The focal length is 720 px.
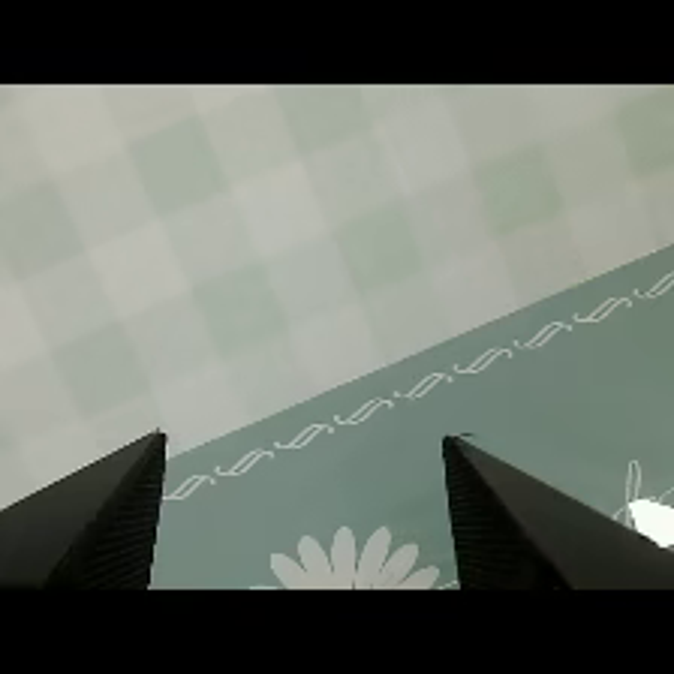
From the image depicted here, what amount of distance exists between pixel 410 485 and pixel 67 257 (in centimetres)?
22.0

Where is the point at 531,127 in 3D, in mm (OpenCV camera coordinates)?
(112, -114, 373)

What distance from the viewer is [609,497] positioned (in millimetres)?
413

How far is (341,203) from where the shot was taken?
0.372 m

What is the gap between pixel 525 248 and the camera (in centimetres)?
38.4

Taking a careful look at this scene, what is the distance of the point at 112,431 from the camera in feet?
1.260

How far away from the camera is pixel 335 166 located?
369mm

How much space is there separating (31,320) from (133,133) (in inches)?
4.26

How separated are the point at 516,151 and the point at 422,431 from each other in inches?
6.15

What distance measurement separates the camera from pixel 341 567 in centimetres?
40.8

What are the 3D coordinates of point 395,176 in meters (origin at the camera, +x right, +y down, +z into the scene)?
(0.042, -0.089, 0.372)

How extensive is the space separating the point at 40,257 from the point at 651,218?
0.320 meters

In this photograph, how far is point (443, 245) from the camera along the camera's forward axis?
38.0cm

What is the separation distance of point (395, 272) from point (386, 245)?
15 mm

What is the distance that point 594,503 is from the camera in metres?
0.413

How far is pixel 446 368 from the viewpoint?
392mm

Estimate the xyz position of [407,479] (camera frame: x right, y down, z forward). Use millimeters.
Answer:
(52, 73, 402)

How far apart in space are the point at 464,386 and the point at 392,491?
0.071 meters
